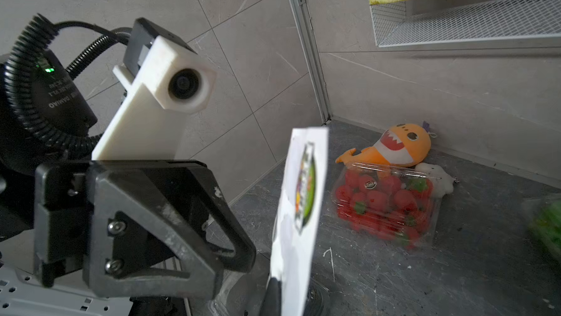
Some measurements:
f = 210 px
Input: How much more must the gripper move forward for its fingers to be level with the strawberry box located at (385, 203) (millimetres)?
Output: 298 millimetres
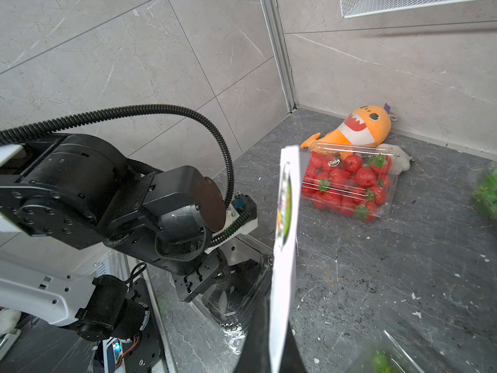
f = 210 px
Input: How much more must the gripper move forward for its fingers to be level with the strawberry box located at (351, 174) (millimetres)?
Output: 360 millimetres
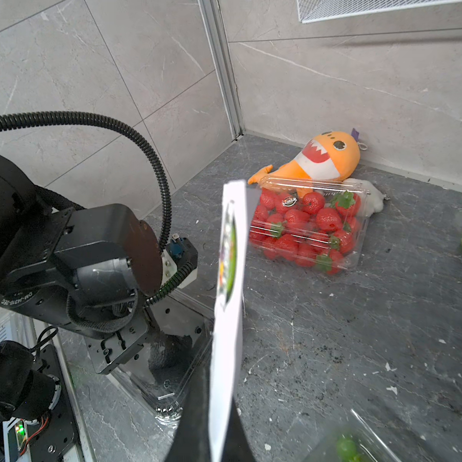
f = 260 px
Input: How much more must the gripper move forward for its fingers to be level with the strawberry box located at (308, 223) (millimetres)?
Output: 343 millimetres
